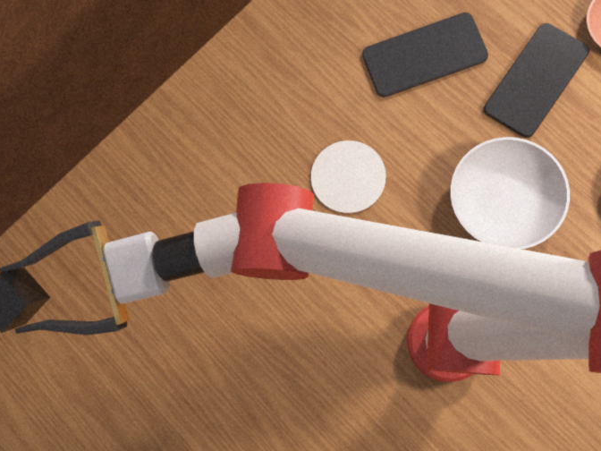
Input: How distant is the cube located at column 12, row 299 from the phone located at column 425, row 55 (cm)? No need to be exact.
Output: Estimated: 61 centimetres.
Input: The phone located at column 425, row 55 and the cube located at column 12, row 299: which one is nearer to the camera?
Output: The cube, I think.
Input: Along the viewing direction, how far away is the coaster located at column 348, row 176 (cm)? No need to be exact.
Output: Estimated at 102 centimetres.
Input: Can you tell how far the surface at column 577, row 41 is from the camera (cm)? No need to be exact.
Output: Maybe 103 centimetres.
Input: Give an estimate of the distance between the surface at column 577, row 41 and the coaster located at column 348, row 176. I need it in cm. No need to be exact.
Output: Just about 35 centimetres.
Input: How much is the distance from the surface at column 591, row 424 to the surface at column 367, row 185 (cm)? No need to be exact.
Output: I'd say 40 centimetres.
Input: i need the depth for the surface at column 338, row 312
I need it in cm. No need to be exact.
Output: Somewhere near 98 centimetres.
